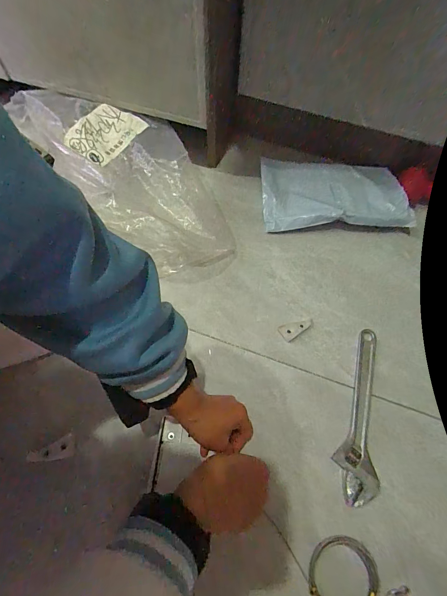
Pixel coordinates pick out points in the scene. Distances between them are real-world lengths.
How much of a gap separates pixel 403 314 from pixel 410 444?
20.9cm

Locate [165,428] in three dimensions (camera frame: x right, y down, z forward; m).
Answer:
(-0.079, 0.179, 0.426)

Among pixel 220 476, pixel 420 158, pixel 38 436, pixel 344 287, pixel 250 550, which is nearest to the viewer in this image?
pixel 220 476

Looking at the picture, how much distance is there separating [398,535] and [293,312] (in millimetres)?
327

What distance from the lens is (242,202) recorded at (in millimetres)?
645

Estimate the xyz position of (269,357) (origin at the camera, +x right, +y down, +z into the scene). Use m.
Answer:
(0.074, 0.095, 0.496)

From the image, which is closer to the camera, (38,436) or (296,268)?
(38,436)

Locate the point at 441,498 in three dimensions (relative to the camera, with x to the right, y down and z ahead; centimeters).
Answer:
(29.1, 26.8, 41.5)

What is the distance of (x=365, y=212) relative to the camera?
59.5cm

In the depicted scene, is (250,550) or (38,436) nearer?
(250,550)

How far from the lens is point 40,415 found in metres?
0.43

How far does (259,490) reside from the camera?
1.047 ft

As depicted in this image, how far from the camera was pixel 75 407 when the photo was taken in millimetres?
448

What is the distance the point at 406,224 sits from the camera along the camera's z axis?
23.05 inches

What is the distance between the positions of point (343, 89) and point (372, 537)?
705mm

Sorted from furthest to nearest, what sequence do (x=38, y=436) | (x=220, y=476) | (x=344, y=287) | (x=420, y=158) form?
1. (x=420, y=158)
2. (x=344, y=287)
3. (x=38, y=436)
4. (x=220, y=476)

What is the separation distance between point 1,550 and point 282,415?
36.8cm

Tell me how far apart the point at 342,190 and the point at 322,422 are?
44.0 centimetres

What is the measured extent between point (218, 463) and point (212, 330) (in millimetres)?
221

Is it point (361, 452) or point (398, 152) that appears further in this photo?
point (398, 152)

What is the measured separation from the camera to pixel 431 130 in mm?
600

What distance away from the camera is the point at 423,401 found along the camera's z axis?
472 mm

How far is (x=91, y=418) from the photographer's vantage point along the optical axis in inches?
17.62
